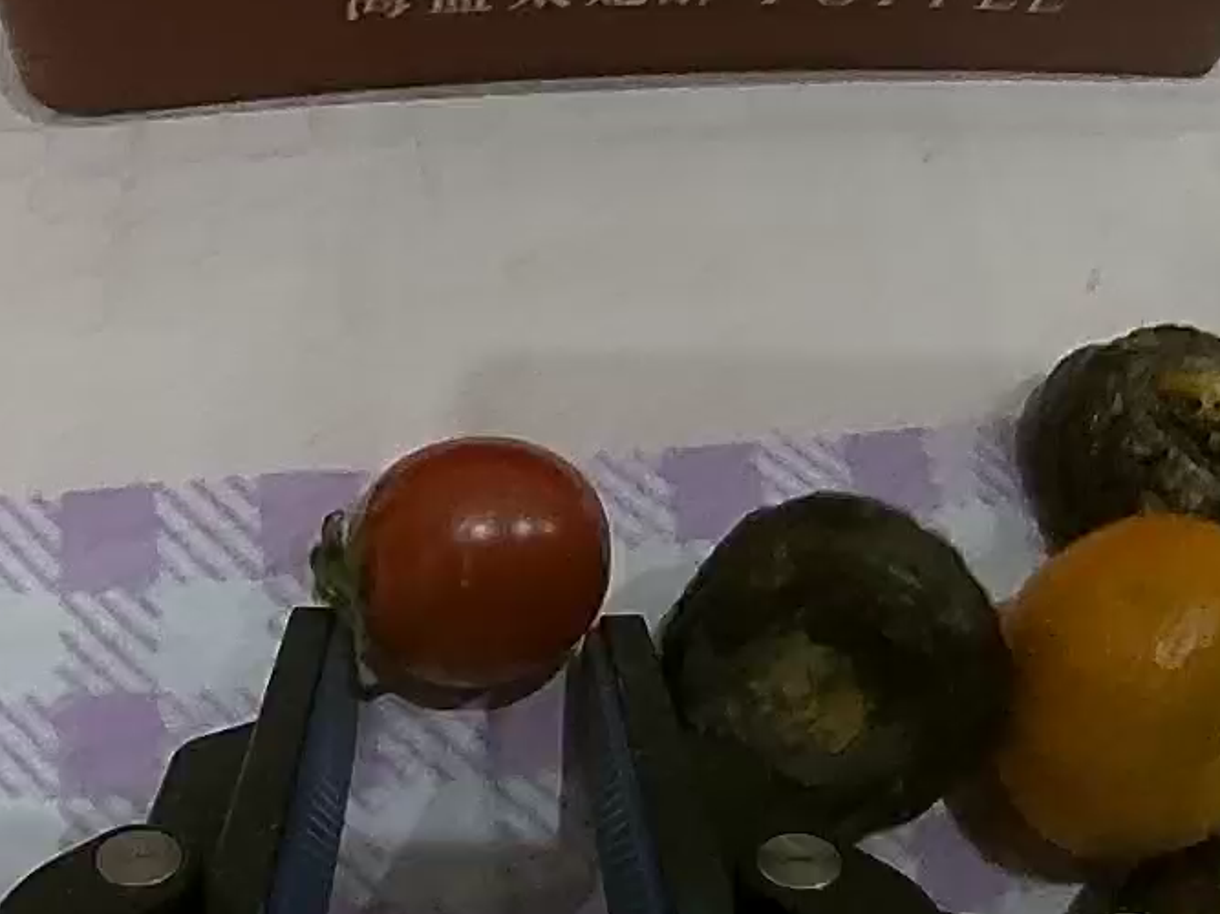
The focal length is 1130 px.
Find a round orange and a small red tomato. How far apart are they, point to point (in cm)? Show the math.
Round orange: pixel (1155, 682), depth ≈ 9.7 cm
Small red tomato: pixel (483, 563), depth ≈ 11.1 cm
Difference in the image plane ≈ 7.1 cm
Depth difference = 11.1 − 9.7 = 1.4 cm
Straight-line distance = √(difference in the image plane² + depth difference²) = √(7.1² + 1.4²) = 7.2 cm
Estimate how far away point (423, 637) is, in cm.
11.3
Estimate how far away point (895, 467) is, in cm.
14.4
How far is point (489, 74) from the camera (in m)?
0.170
